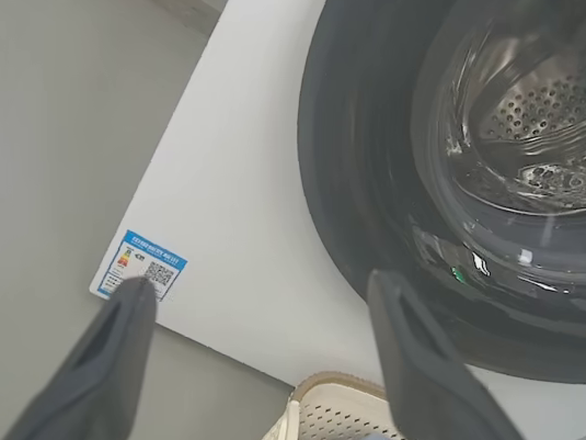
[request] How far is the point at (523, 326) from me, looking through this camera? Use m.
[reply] about 0.472 meters
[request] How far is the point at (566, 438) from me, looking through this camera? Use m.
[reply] about 0.628 meters
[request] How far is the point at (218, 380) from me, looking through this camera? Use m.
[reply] about 0.600 meters
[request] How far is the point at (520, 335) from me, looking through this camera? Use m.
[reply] about 0.475 meters
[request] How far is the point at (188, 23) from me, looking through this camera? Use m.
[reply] about 0.940 meters
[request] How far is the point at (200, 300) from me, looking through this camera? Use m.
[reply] about 0.546 meters
